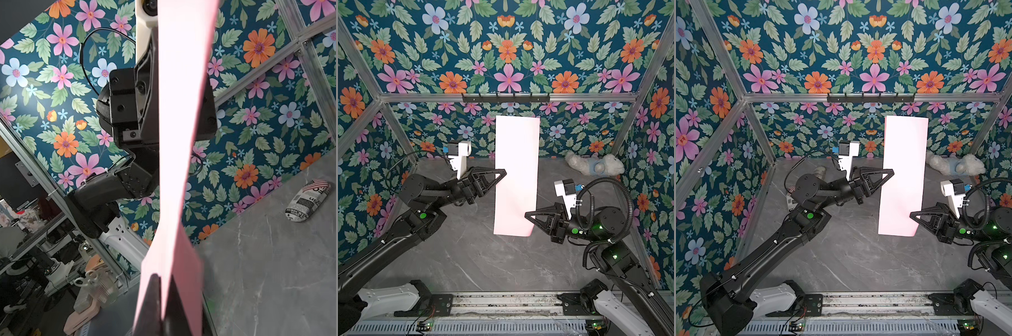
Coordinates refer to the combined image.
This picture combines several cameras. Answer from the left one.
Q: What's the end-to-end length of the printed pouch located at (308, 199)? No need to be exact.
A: Approx. 16 centimetres
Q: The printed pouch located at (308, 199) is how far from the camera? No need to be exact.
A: Approx. 60 centimetres
